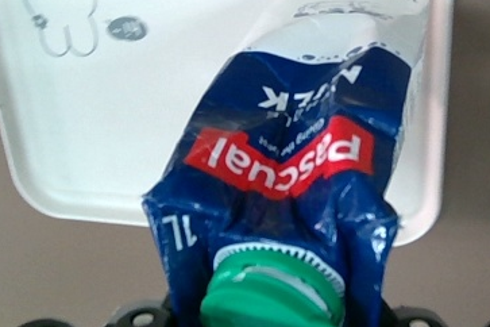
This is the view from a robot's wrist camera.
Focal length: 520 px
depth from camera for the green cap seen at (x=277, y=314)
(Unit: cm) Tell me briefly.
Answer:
It's 10.5 cm away.
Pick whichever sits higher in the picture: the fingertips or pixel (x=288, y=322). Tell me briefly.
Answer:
The fingertips are higher in the picture.
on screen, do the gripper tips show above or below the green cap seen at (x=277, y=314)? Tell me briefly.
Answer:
The gripper tips appear above the green cap seen at (x=277, y=314) in the picture.
